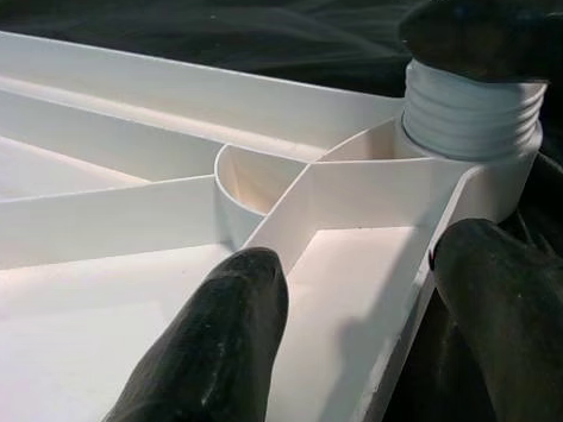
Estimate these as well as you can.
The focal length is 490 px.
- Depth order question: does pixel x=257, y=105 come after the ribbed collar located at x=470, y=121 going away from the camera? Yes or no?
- yes
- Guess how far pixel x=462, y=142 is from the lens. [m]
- About 0.160 metres from the camera.
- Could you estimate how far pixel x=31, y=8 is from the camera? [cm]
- That's 40.7 centimetres.
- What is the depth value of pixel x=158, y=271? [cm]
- It's about 17.9 centimetres away.
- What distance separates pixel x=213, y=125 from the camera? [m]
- About 0.245 metres.
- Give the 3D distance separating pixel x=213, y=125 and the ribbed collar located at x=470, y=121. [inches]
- Looks like 5.2 inches.
